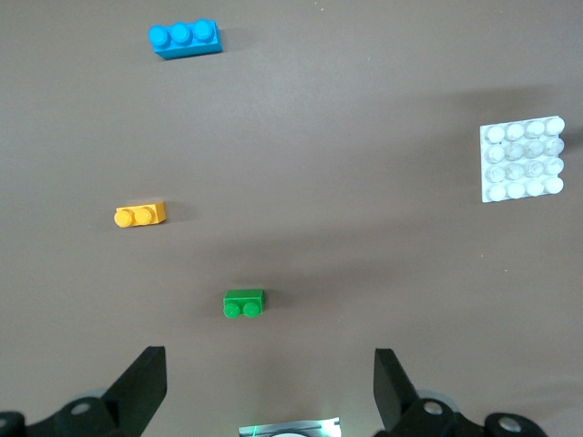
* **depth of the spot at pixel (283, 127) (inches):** 22.3
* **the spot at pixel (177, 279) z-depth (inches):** 24.2
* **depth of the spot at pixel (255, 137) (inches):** 22.4
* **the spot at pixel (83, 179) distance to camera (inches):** 22.7
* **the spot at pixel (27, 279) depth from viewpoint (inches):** 24.0
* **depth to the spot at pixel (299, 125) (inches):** 22.3
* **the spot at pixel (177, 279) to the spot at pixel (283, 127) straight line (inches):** 12.5
